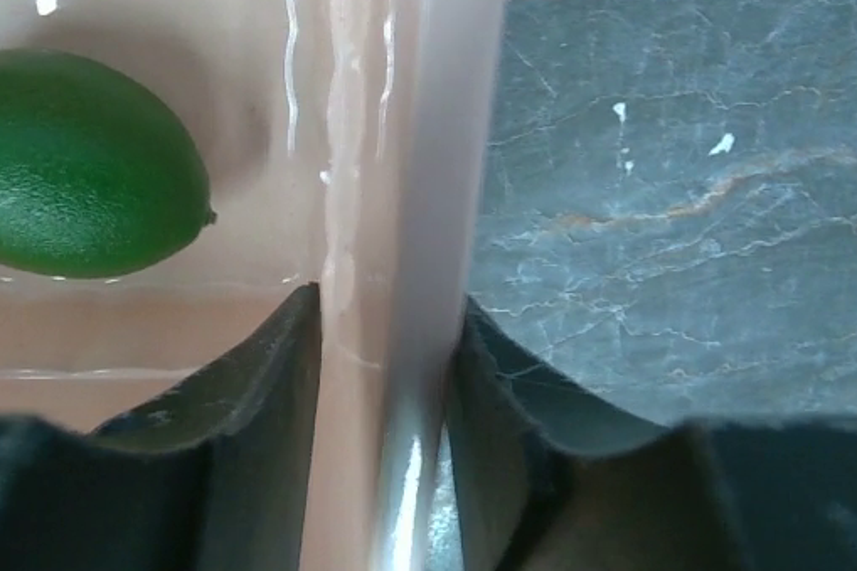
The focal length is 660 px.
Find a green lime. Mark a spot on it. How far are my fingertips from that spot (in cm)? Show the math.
Where the fingertips would meet: at (379, 294), depth ≈ 14.9 cm
Green lime: at (53, 165), depth ≈ 16.0 cm
Ahead = object depth − fingertip depth = 16.0 − 14.9 = 1.1 cm
Right of the fingertips ≈ -8.0 cm
Down from the fingertips ≈ -3.0 cm
Straight-line distance = √(ahead² + right² + down²) = √(1.1² + (-8.0)² + (-3.0)²) = 8.6 cm
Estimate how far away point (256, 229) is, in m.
0.237
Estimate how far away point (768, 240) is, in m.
0.282
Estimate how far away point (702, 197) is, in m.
0.269
